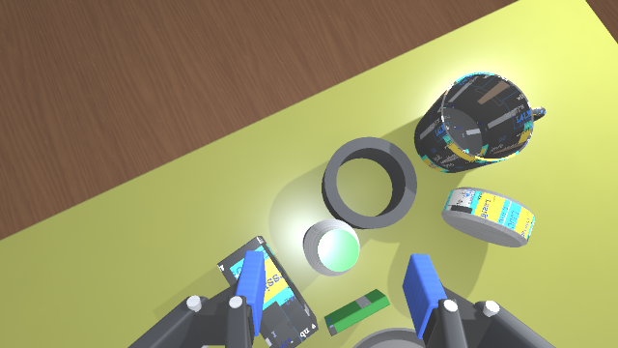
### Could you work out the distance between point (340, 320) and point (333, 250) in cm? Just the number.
13

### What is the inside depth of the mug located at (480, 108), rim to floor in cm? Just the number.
8

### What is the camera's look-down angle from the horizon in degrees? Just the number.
79

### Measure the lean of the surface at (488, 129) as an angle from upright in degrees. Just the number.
4

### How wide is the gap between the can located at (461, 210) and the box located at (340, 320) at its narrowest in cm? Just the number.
11

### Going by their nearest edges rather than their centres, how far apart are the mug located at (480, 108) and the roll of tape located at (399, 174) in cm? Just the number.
3

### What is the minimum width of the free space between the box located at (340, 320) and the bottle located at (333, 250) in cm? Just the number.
5

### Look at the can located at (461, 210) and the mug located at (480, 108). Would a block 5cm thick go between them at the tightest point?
No.

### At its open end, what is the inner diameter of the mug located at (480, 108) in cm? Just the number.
9

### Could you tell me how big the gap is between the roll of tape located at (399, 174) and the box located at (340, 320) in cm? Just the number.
7

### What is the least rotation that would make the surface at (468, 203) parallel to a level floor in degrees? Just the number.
53

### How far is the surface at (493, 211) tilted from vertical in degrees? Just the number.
69

